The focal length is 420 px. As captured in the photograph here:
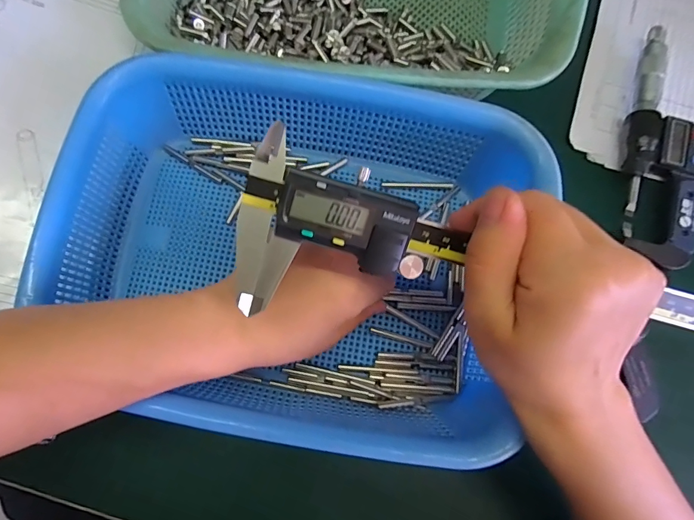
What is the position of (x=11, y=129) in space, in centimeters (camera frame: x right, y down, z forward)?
(-22.5, -8.7, 26.0)

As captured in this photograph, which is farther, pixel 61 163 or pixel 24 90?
pixel 24 90

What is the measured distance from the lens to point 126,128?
0.878 feet

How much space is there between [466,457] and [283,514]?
0.276m

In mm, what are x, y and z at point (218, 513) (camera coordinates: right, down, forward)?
(-127, 250, 402)

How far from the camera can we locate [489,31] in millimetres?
352

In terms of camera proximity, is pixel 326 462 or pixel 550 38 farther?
pixel 326 462

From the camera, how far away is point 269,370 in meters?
0.282

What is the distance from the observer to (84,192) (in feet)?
0.798

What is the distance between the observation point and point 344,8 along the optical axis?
13.34 inches

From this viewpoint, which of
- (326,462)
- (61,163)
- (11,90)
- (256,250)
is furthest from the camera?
(326,462)

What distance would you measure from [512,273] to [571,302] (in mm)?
23

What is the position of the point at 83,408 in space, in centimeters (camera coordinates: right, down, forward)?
(-11.8, 6.7, 17.7)

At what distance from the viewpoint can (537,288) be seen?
0.546 feet

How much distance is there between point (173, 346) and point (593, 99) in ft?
1.184

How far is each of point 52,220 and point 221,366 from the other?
0.131 m

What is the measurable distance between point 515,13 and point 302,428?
1.138 feet

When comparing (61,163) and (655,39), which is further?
(655,39)

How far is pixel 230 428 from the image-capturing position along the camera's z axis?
210 millimetres

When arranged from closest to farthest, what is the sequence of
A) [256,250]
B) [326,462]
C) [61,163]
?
[256,250]
[61,163]
[326,462]

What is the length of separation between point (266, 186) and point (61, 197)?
0.460 feet

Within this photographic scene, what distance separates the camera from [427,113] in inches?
10.74

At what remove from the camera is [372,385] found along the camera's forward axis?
0.280 meters
